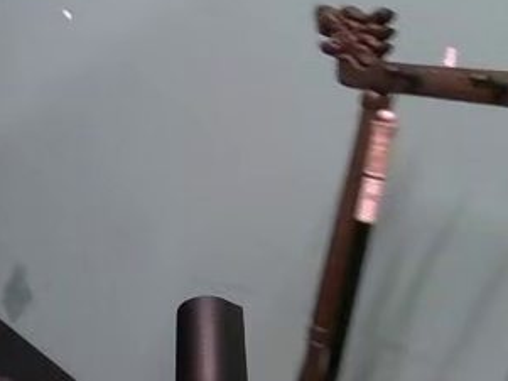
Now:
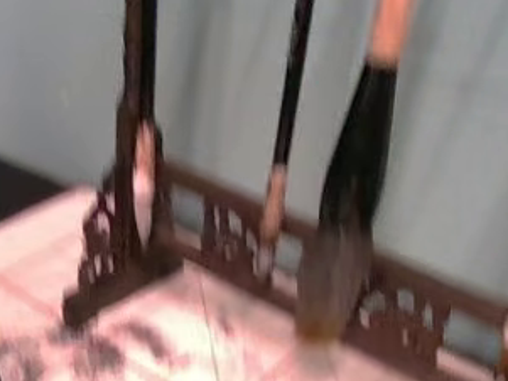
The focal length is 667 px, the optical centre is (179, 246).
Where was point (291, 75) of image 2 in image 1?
out of view
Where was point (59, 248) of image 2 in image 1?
out of view
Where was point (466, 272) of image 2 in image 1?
out of view
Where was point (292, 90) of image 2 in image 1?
out of view
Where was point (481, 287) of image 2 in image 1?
out of view
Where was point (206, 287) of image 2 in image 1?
out of view
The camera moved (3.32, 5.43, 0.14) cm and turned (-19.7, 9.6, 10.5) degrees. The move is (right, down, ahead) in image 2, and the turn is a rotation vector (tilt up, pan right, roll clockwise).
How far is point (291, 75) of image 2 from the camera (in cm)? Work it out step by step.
Match in image 1: out of view, so can't triangulate
Estimated depth ~ 29.0 cm
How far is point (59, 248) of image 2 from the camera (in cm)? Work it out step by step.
Match in image 1: out of view, so can't triangulate
Estimated depth ~ 49.1 cm
